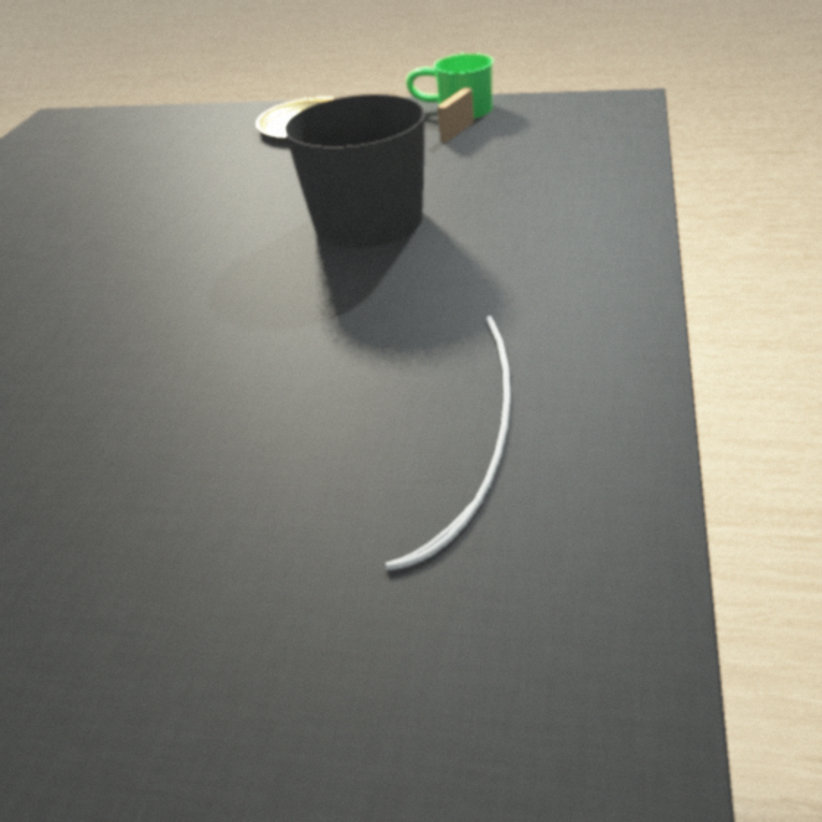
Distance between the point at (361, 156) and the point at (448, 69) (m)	0.398
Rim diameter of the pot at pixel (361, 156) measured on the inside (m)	0.132
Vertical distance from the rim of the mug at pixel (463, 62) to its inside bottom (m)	0.051
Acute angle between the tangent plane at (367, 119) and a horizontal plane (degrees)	85
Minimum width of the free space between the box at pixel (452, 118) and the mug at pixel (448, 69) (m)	0.008
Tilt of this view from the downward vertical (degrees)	52
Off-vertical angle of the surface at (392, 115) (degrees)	5
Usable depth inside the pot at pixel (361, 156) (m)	0.104
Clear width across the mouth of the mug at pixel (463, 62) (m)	0.069
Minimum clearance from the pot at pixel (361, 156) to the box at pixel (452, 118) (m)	0.145
